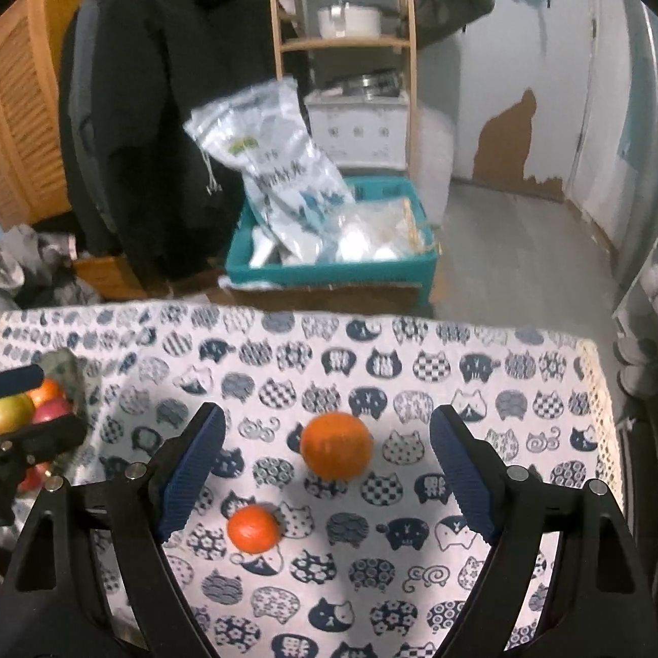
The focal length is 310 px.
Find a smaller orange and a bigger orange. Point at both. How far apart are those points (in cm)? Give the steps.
Smaller orange: at (253, 529), depth: about 21.6 cm
Bigger orange: at (336, 445), depth: about 25.2 cm
Offset across the image: about 9.7 cm
Depth offset = 25.2 - 21.6 = 3.6 cm
Total distance = sqrt(offset across the image^2 + depth offset^2) = sqrt(9.7^2 + 3.6^2) = 10.3 cm
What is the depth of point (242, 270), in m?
0.489
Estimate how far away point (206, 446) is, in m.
0.097
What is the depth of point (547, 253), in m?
1.012
